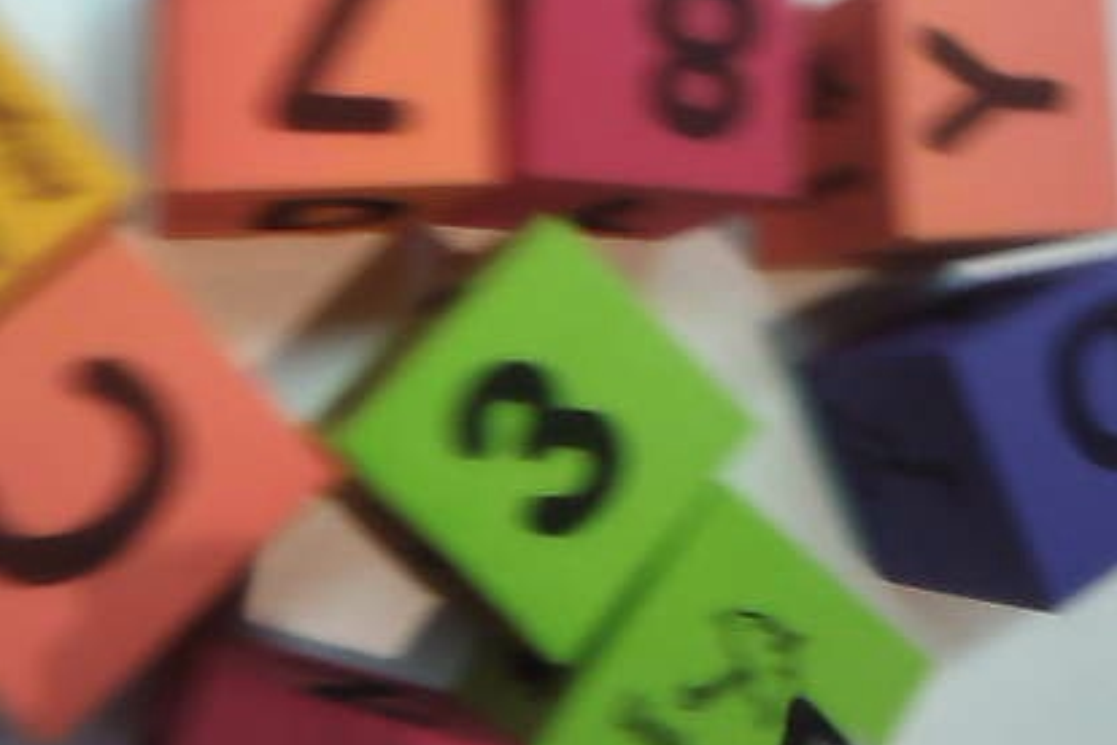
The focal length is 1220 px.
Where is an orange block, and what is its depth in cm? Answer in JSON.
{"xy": [60, 492], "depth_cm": 16.6}
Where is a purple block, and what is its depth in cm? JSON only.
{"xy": [1021, 430], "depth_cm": 21.5}
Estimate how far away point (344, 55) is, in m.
0.19
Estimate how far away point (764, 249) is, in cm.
25.7
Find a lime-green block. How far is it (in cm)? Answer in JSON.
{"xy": [546, 430], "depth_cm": 18.9}
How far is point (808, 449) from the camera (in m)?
0.26
